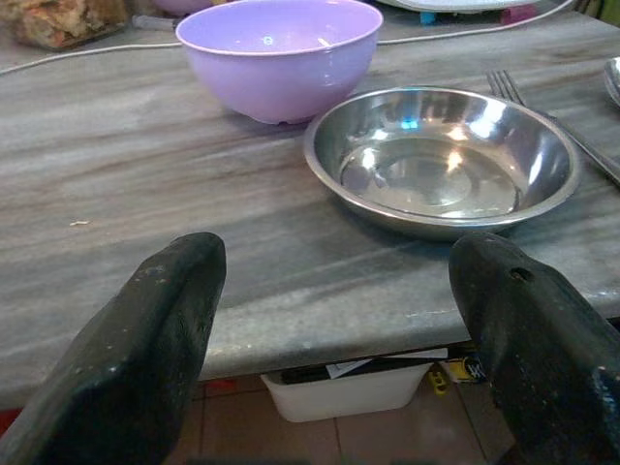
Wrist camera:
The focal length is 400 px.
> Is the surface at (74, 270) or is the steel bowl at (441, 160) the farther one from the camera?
steel bowl at (441, 160)
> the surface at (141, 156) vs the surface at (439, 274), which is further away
surface at (141, 156)
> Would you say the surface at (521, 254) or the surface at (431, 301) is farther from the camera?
surface at (431, 301)
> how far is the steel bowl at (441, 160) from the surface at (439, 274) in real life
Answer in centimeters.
9.0
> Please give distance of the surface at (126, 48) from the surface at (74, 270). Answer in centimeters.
34.4
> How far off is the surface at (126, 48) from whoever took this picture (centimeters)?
43.7
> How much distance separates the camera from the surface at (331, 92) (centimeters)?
25.3
